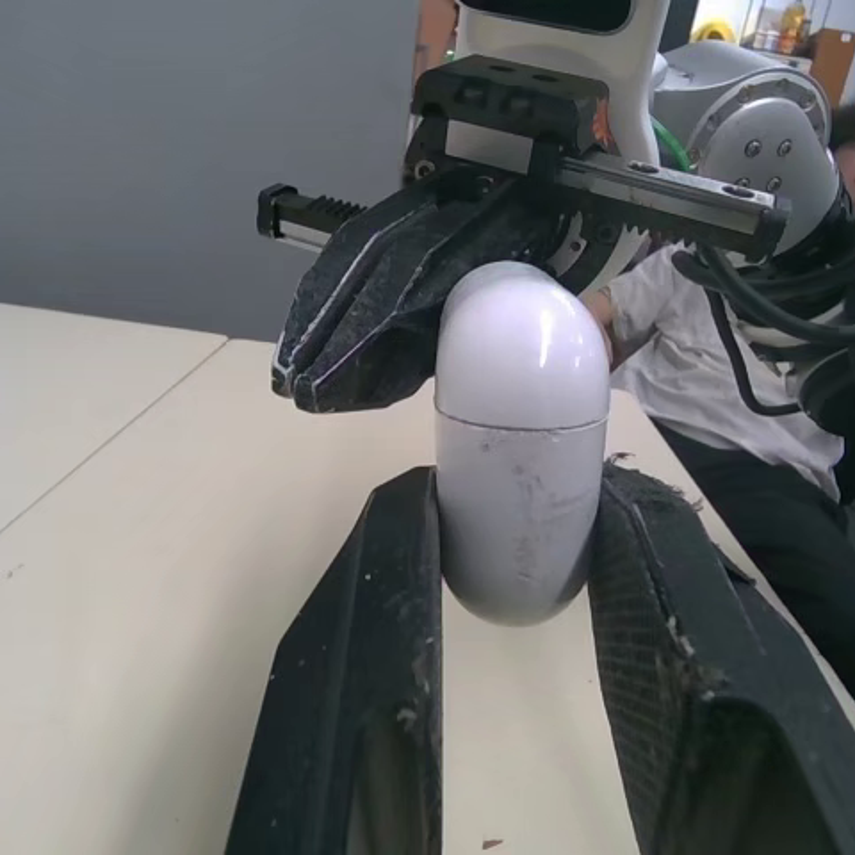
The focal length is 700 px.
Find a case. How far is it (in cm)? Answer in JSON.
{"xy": [522, 446], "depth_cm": 7.8}
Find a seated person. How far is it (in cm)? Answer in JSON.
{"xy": [677, 366], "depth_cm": 100.6}
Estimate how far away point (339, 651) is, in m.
0.06
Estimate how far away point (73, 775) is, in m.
0.20
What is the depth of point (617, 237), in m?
0.15
